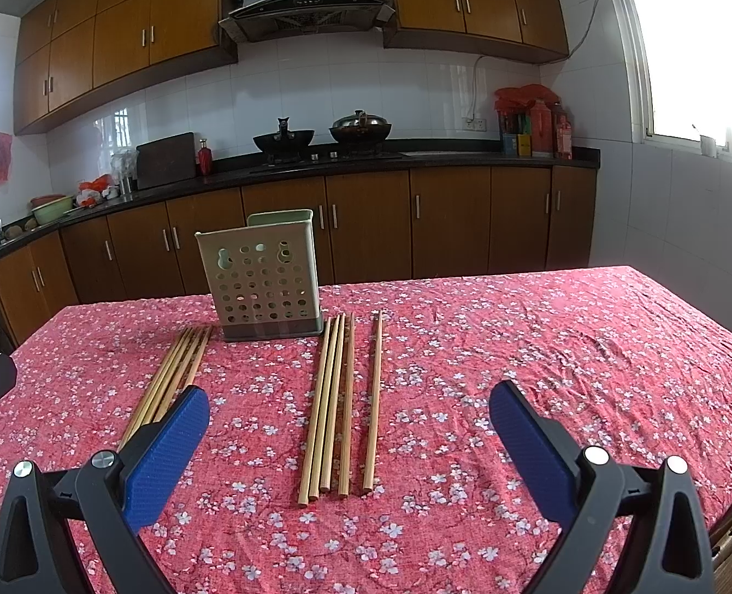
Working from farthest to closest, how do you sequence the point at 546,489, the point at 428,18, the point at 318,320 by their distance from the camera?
the point at 428,18
the point at 318,320
the point at 546,489

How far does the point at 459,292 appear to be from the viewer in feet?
1.640

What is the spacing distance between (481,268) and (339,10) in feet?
5.042

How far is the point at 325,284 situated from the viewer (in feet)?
5.275

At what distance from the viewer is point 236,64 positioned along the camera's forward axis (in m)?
1.553

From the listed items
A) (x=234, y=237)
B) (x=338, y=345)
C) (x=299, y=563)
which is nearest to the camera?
(x=299, y=563)

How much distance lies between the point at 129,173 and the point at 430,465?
225.1 centimetres

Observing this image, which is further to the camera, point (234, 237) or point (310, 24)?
point (310, 24)

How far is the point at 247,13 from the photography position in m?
1.104

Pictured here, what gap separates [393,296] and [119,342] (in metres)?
0.417

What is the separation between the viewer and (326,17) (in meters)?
1.306

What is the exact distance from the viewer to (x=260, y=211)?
4.642 ft

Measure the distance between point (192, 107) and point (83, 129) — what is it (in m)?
0.917

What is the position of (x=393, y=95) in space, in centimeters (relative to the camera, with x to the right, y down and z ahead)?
(17.5, -120.4, 176.5)

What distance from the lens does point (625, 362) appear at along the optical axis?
0.987 feet

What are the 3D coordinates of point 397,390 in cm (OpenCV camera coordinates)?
(3.1, 8.8, 31.0)

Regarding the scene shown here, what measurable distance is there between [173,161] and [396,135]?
4.474 feet

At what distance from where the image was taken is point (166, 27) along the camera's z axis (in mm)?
1089

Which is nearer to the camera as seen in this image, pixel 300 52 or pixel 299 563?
pixel 299 563

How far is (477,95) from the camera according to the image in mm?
1807

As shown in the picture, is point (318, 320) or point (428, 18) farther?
point (428, 18)

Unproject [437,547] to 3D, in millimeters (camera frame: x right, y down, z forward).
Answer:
(47, 158, 166)

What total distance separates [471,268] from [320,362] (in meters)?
1.469
